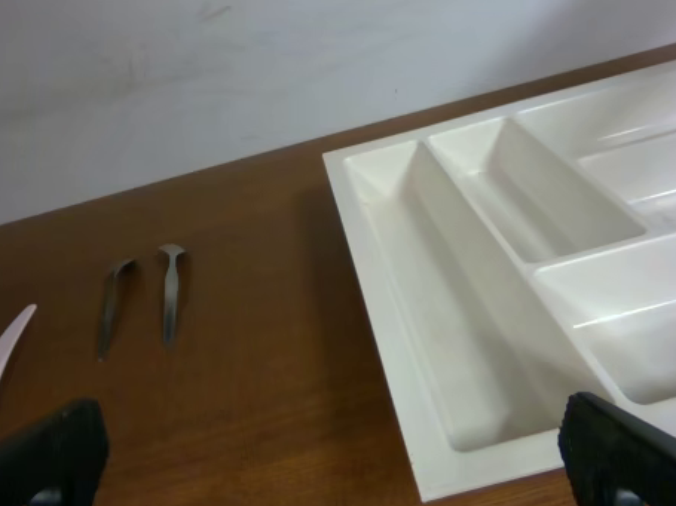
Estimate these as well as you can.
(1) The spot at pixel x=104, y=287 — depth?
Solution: Approx. 450 mm.
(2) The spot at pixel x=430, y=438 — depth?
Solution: Approx. 211 mm.
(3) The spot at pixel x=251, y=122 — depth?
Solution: Approx. 597 mm.
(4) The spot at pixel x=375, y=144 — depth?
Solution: Approx. 453 mm.
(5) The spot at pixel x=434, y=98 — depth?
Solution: Approx. 613 mm.
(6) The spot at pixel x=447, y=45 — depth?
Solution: Approx. 580 mm.
